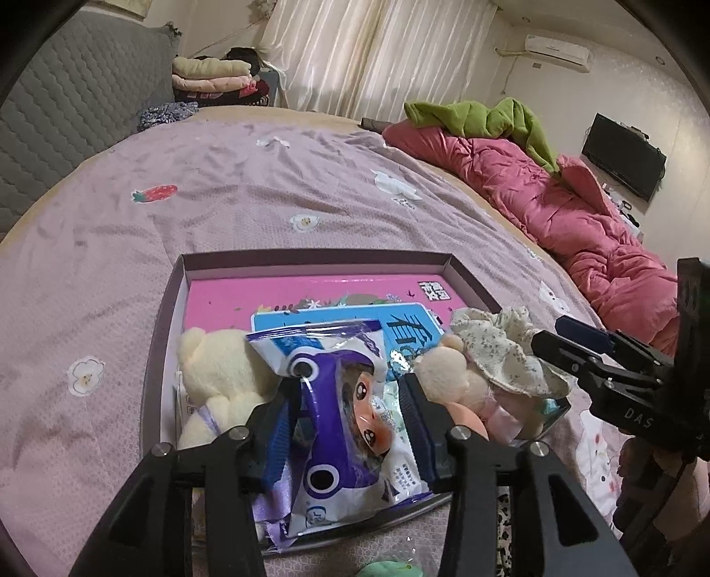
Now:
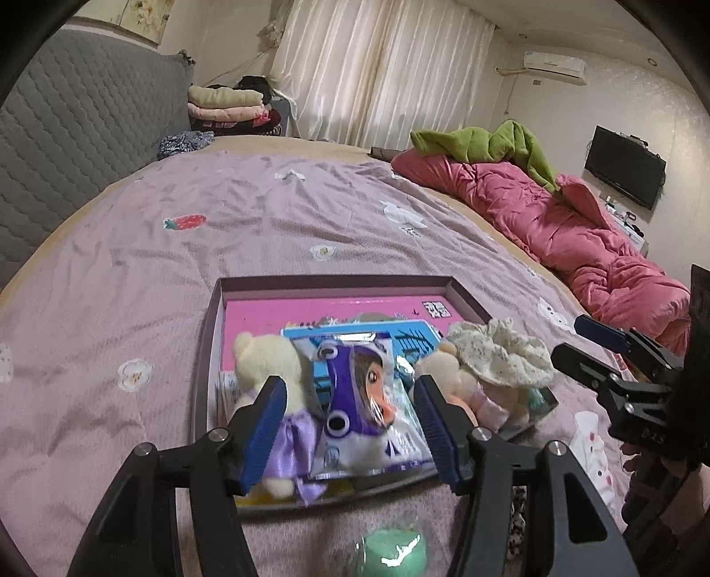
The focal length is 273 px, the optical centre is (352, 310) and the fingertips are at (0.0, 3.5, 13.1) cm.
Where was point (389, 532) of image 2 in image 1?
[382, 563]
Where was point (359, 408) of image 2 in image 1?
[349, 445]
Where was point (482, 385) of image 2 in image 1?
[493, 389]
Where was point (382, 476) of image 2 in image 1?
[377, 517]
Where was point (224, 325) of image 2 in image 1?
[186, 310]
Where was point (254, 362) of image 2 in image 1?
[204, 368]
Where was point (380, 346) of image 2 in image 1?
[370, 344]
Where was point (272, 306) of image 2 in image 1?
[243, 286]
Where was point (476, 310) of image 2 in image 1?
[479, 293]
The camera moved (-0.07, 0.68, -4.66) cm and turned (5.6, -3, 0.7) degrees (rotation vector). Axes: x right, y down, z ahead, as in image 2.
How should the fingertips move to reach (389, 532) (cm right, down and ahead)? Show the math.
Same point in image 1: (382, 563)
Lens distortion: too large to triangulate
Depth by eye ≈ 13.3 cm
Right of the camera ≈ 2.4 cm
Down from the camera ≈ 14.4 cm
From the fingertips = (right, down, depth) − fingertips = (2.4, 14.4, 13.3) − (0.0, 3.5, 13.1) = (2.4, 10.9, 0.2) cm
Would the fingertips close on that exact spot? no
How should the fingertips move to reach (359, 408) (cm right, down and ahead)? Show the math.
Same point in image 1: (349, 445)
Lens distortion: small
Corrected for the turn = (349, 445) rotated by (-5.6, 3, -0.7) degrees = (365, 480)
Disparity in y = 480 − 408 = 72 px
Pixels from centre = 480 − 310 = 170 px
Depth = (focal length × move down − pixels from centre × move ahead) ÷ disparity = (273 × 0.68 − 170 × (-4.66)) ÷ 72 = (185.64 − (-792.2)) ÷ 72 = 977.84 ÷ 72 = 13.6 cm
Right of the camera ≈ 0.4 cm
Down from the camera ≈ 5.1 cm
From the fingertips = (right, down, depth) − fingertips = (0.4, 5.1, 13.6) − (0.0, 3.5, 13.1) = (0.4, 1.6, 0.5) cm
Would the fingertips close on that exact spot? maybe
